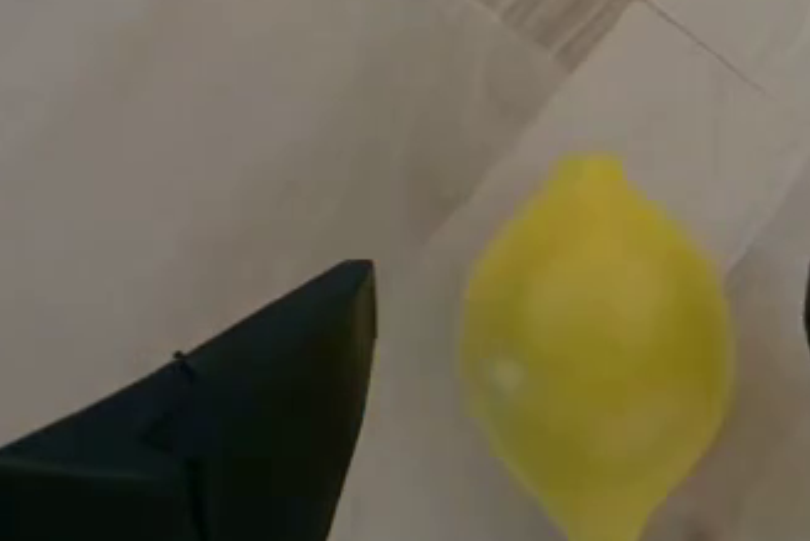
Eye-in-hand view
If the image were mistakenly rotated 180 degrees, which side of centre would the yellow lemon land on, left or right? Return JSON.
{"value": "left"}
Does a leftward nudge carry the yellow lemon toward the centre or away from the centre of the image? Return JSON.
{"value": "toward the centre"}
